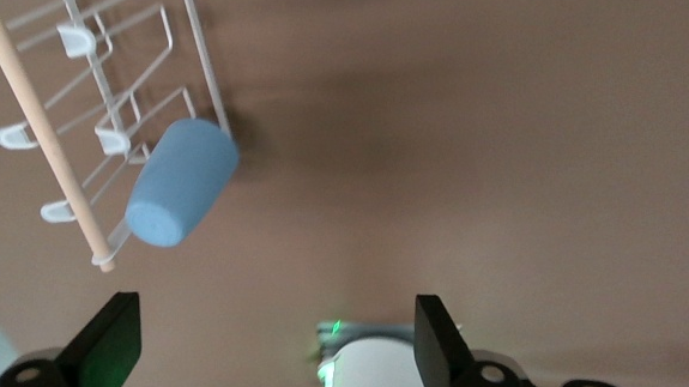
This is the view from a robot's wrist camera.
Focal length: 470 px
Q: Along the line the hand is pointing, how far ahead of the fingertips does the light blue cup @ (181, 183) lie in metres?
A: 0.227
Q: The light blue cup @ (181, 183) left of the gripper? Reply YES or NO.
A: YES
